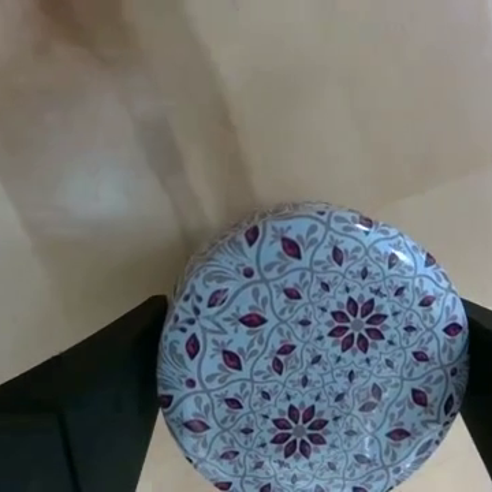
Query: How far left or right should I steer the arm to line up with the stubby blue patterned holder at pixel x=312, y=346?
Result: Roughly 0.3 centimeters to the left.
